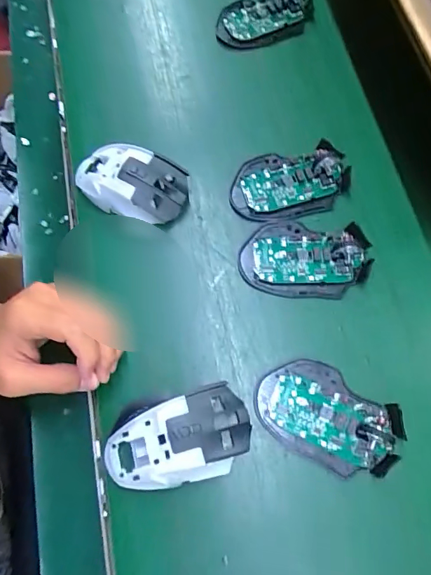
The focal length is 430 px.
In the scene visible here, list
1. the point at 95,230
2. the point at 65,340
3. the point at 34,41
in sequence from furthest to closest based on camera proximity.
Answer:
the point at 34,41
the point at 95,230
the point at 65,340

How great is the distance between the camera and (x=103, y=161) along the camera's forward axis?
1.346ft

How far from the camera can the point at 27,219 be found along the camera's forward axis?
16.73 inches

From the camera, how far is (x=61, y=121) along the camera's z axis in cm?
46.2

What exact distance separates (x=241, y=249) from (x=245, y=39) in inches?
9.77

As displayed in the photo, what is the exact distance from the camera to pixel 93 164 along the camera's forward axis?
0.420 m

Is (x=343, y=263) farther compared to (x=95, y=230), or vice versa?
(x=95, y=230)

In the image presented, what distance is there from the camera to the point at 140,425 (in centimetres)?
32.8

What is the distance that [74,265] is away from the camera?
16.43 inches

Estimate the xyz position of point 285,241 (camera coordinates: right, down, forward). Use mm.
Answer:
(64, -42, 393)

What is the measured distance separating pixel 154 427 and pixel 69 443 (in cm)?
9.0

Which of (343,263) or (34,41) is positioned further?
(34,41)

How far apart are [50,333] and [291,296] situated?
203 millimetres

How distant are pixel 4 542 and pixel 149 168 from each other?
361 millimetres

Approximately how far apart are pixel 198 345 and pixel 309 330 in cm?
9.8

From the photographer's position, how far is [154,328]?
15.26 inches

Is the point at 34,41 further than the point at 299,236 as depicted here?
Yes

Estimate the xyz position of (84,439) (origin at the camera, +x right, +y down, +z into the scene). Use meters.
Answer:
(-0.111, 0.128, 0.363)

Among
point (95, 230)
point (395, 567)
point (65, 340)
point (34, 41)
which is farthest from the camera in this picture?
point (34, 41)

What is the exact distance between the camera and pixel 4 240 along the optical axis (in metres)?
0.712

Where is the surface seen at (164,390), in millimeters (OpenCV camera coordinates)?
(-43, 86, 359)

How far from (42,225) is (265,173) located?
0.222 meters

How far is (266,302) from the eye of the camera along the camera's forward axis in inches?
15.11
